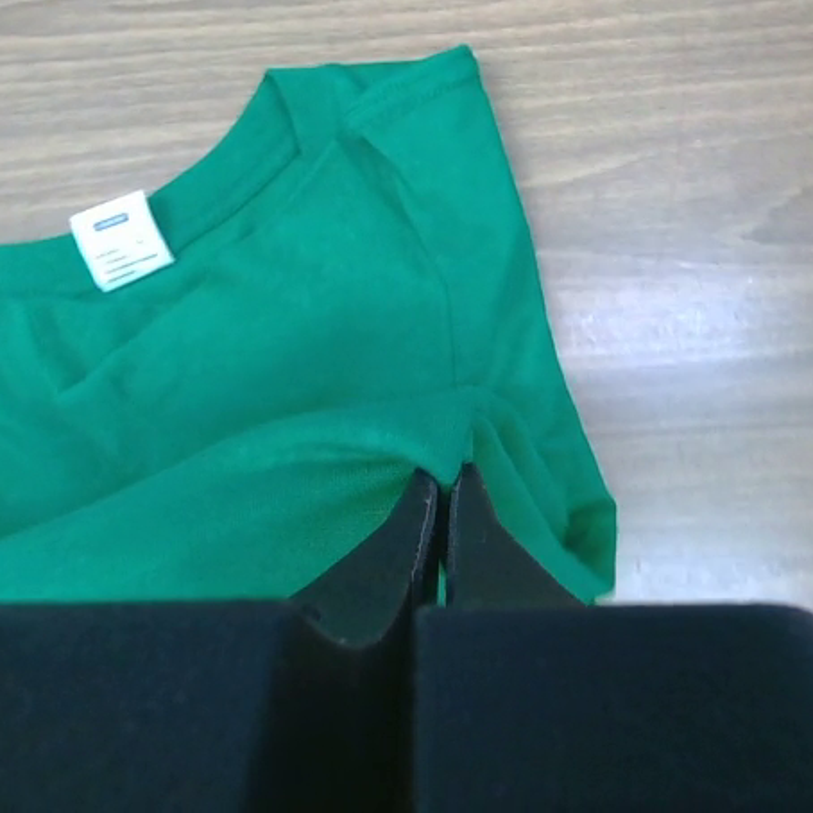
the small white neck label at (120, 240)–the green fabric at (192, 432) distance: 0.08 meters
the small white neck label measured width: 0.03 meters
the small white neck label depth (from camera): 0.27 meters
